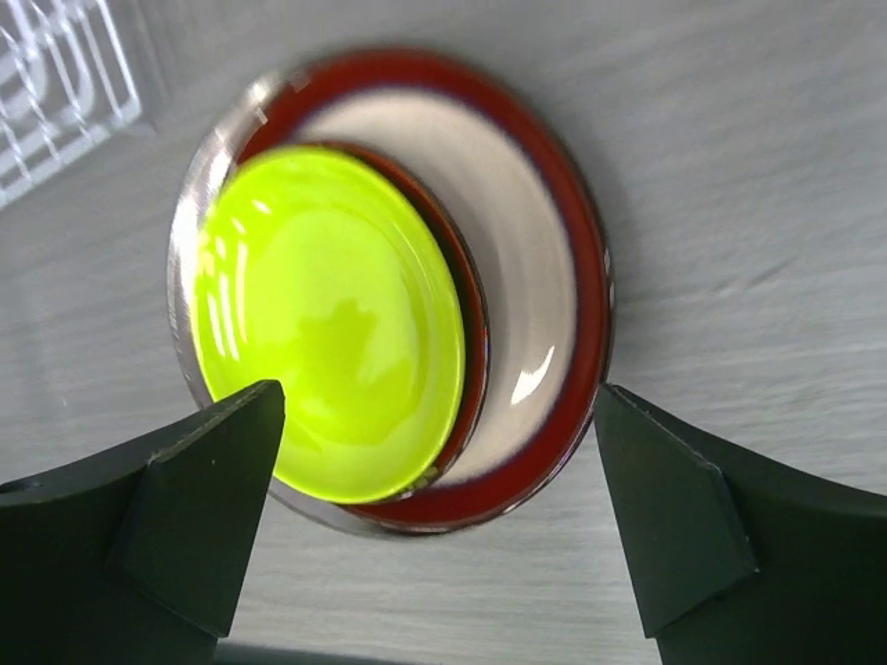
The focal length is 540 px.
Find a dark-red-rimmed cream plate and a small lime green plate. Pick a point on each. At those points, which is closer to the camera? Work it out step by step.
Dark-red-rimmed cream plate: at (420, 107), depth: about 21.2 cm
Small lime green plate: at (325, 294), depth: about 23.8 cm
Compare the depths: 21.2 < 23.8
Answer: dark-red-rimmed cream plate
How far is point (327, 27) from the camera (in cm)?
26.0
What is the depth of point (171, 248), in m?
0.275
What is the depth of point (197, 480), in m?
0.100
